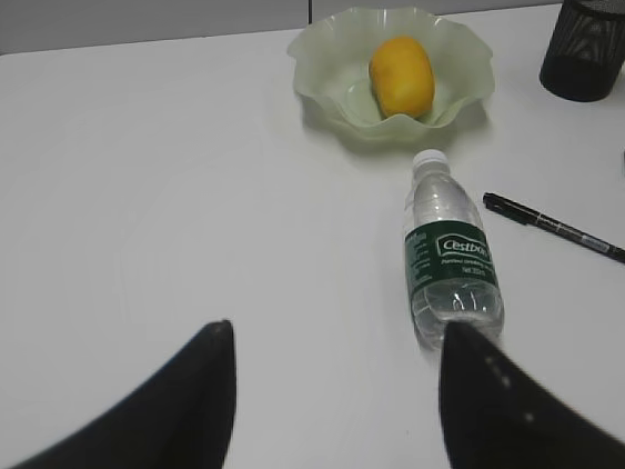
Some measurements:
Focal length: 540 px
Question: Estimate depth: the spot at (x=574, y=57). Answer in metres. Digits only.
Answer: 0.550

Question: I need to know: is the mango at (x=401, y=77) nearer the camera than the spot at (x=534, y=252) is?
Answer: no

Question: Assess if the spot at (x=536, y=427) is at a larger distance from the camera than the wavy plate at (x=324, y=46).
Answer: no

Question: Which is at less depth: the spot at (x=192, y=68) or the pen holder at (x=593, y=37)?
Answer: pen holder at (x=593, y=37)

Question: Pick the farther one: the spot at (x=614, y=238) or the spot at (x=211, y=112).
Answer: spot at (x=211, y=112)

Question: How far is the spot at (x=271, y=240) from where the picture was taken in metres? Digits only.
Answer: 0.459

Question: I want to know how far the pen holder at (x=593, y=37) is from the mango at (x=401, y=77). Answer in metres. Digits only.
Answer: 0.191

